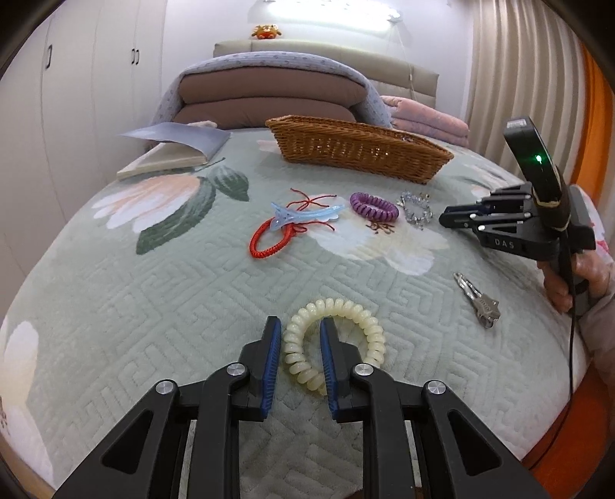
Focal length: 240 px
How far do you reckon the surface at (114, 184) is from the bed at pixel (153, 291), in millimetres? Straight line: 316 mm.
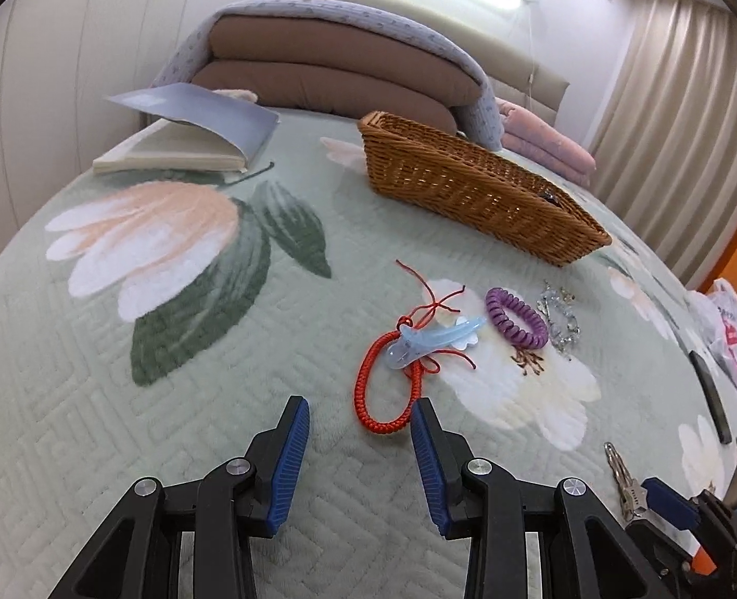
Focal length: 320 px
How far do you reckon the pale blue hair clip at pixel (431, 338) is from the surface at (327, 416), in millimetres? Straight line: 68 mm.
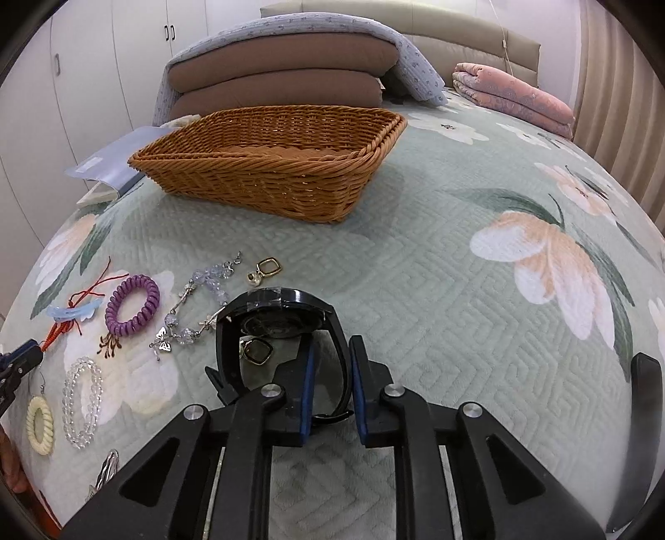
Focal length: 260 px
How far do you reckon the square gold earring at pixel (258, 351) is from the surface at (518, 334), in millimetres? Straight line: 160 mm.
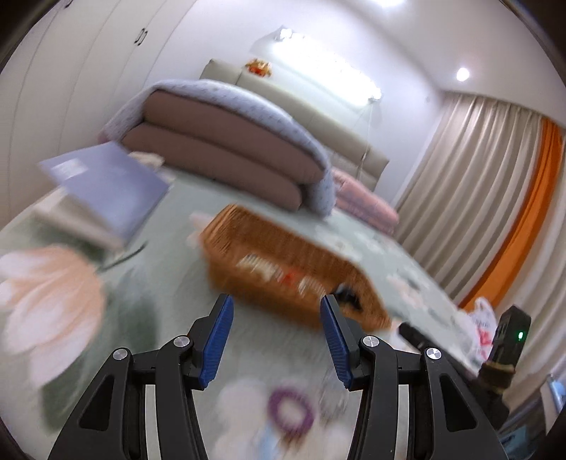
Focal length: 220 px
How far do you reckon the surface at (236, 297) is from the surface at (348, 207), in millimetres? Straight line: 1284 mm.
